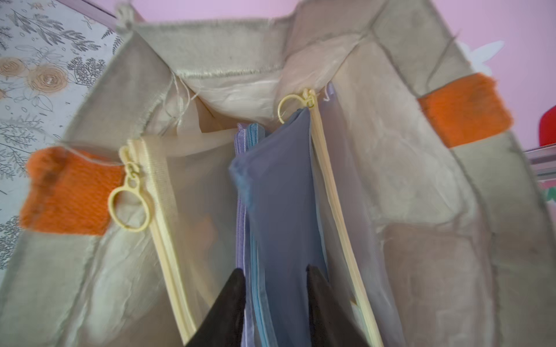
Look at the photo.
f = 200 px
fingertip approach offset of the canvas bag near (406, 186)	8.7cm.
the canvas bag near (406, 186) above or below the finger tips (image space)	Above.
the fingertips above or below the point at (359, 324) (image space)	Above.
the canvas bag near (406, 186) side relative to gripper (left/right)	Right.
